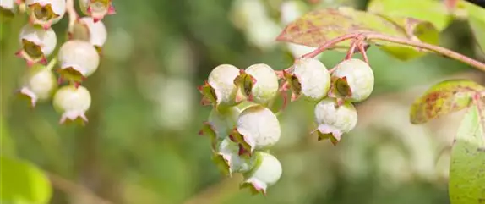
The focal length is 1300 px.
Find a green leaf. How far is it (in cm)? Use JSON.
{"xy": [354, 24], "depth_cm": 31.7}
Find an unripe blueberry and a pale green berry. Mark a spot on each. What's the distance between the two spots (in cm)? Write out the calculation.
Unripe blueberry: pixel (223, 122), depth ≈ 29.1 cm
Pale green berry: pixel (257, 129), depth ≈ 27.6 cm
Difference in the image plane ≈ 0.7 cm
Depth difference = 29.1 − 27.6 = 1.5 cm
Distance = √(difference in the image plane² + depth difference²) = √(0.7² + 1.5²) = 1.7 cm
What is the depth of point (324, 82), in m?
0.272
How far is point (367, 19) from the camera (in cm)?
32.1
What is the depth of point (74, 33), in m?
0.307
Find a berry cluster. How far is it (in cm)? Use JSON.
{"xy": [261, 125], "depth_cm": 27.7}
